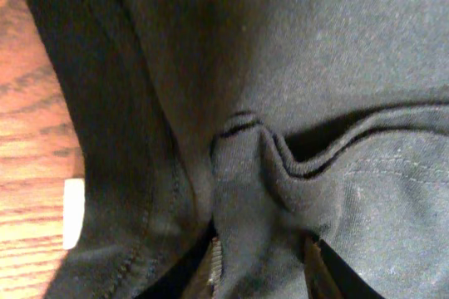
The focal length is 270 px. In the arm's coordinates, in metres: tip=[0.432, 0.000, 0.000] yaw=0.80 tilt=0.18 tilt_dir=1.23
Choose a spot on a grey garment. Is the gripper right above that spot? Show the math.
Grey garment: at (411, 194)
Going straight down, the gripper lands at: (260, 237)
Error right in the image ≈ 0.057 m
Error up in the image ≈ 0.014 m
Image right, in the arm's axes = (cos(yaw), sin(yaw)) = (cos(0.80), sin(0.80)) = (0.697, 0.717)
Image up, in the arm's axes = (-sin(yaw), cos(yaw)) = (-0.717, 0.697)
Move = error right * image right + error up * image up = 0.057 * (0.697, 0.717) + 0.014 * (-0.717, 0.697) = (0.030, 0.051) m
Goal = tip + move = (0.432, 0.000) + (0.030, 0.051) = (0.462, 0.051) m
Distance to move = sqrt(0.030^2 + 0.051^2) = 0.059 m
Lined up (within 0.02 m)? 0.059 >= 0.02, so no
